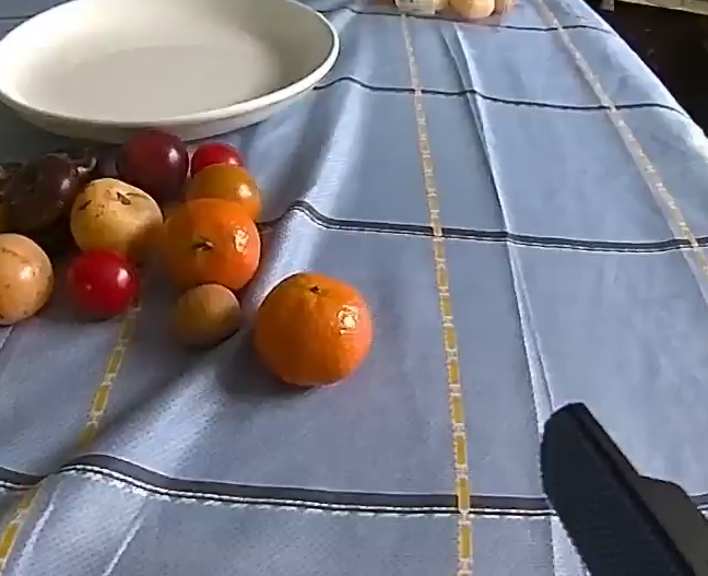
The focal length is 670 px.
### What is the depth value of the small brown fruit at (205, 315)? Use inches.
Roughly 11.2 in.

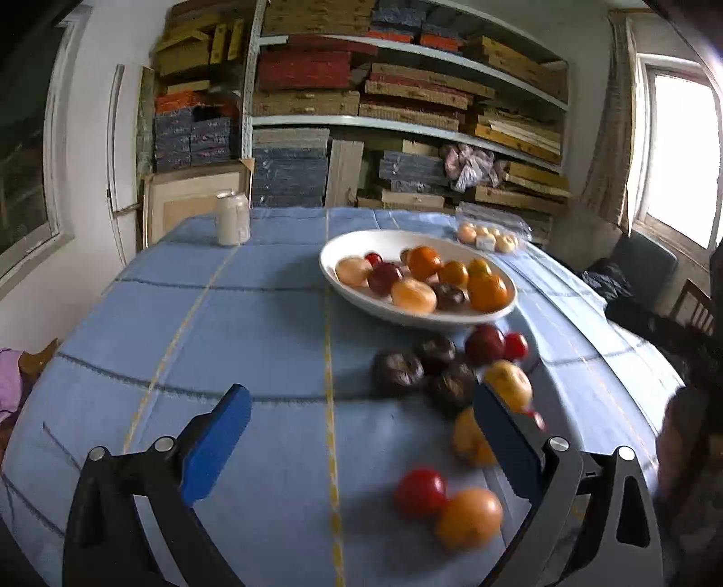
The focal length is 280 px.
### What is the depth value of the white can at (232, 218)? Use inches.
Roughly 16.6 in.

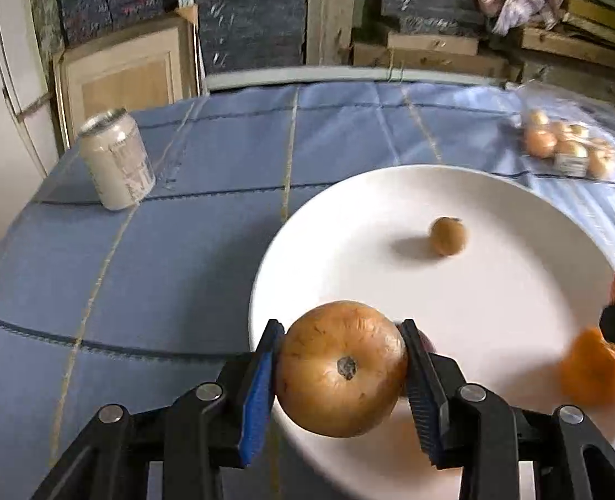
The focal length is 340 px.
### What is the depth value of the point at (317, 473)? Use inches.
Roughly 6.1 in.

